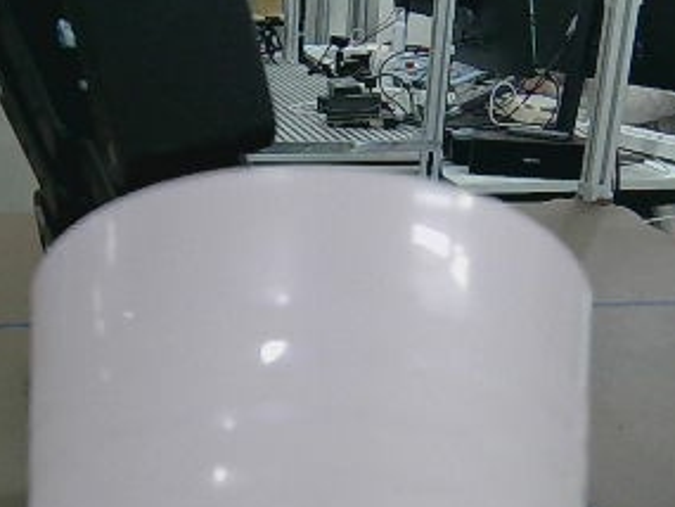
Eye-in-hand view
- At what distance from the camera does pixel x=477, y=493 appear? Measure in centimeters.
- 13.6 centimetres
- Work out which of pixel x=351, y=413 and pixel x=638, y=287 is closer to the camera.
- Pixel x=351, y=413
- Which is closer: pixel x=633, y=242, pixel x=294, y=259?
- Pixel x=294, y=259
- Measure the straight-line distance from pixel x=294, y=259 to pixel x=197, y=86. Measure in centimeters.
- 8.8 centimetres
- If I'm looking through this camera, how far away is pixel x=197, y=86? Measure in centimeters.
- 21.5 centimetres
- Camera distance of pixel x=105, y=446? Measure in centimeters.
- 13.8 centimetres
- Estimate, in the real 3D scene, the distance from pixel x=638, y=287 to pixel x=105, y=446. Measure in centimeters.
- 101.7 centimetres
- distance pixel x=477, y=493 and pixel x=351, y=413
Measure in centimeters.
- 1.9 centimetres
